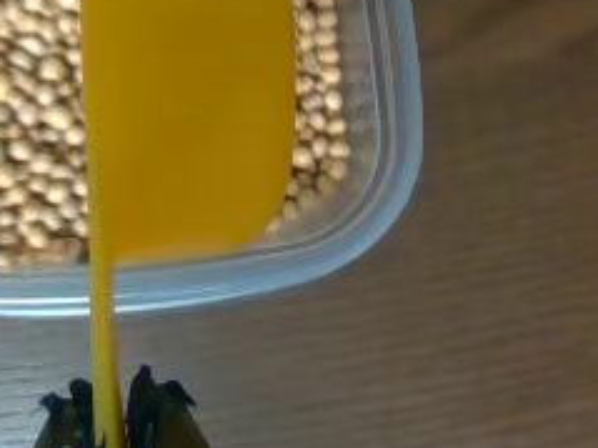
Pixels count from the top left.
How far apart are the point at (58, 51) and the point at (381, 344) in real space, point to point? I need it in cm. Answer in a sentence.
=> From the point at (58, 51) to the point at (381, 344) it is 15.4 centimeters.
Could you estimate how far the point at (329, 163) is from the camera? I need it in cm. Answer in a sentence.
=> The point at (329, 163) sits 25.5 centimeters from the camera.
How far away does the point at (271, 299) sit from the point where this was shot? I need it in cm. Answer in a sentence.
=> The point at (271, 299) has a depth from the camera of 29.8 centimeters.
